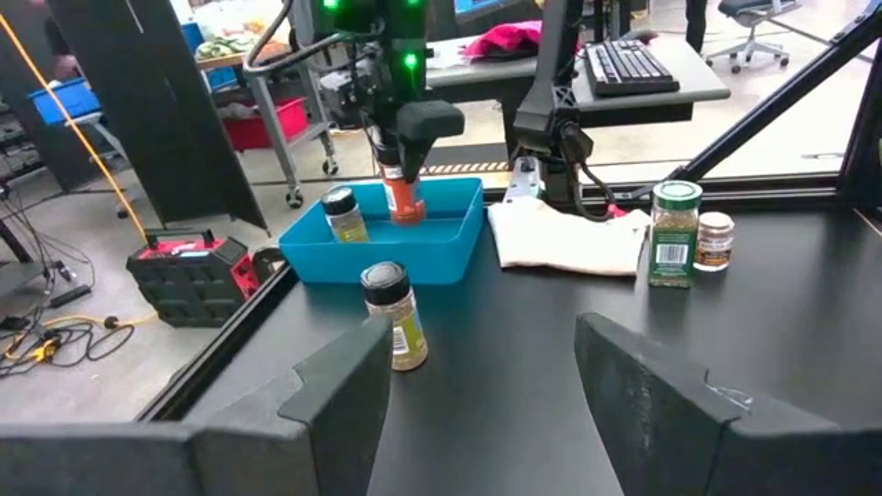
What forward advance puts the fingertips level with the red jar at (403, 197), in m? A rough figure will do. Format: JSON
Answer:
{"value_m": 0.44}
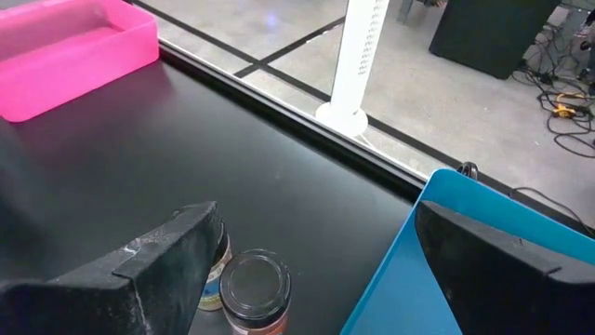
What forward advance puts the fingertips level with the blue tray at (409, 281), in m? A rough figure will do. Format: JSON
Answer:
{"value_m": 0.14}
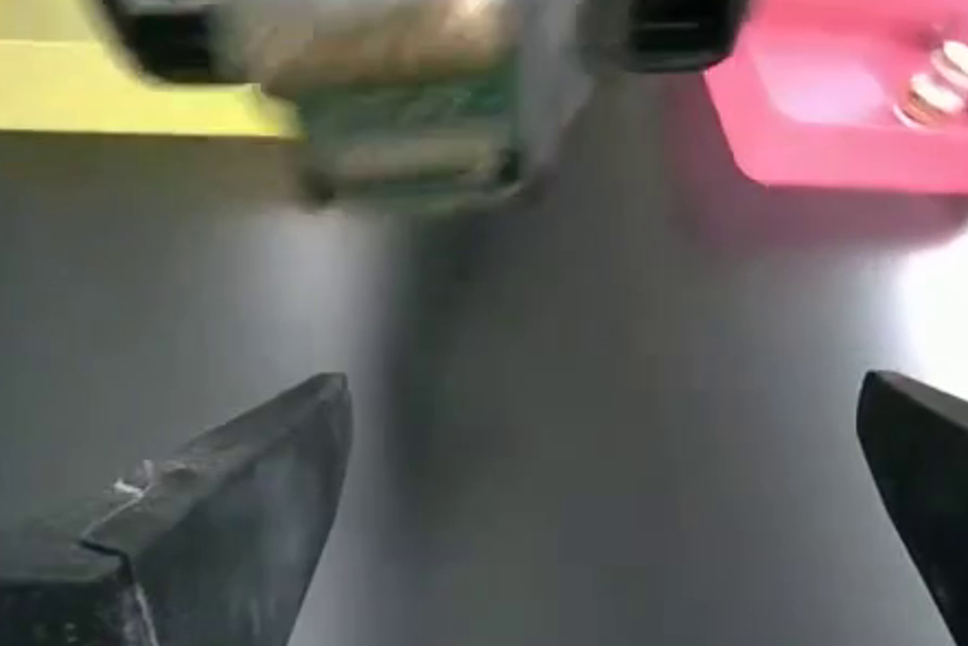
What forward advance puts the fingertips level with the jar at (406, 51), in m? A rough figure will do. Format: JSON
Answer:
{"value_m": 0.03}
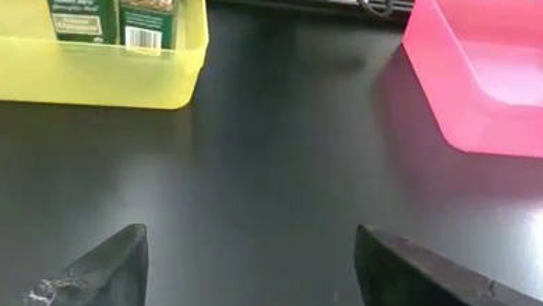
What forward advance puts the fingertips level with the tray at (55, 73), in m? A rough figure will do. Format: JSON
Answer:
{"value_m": 0.25}
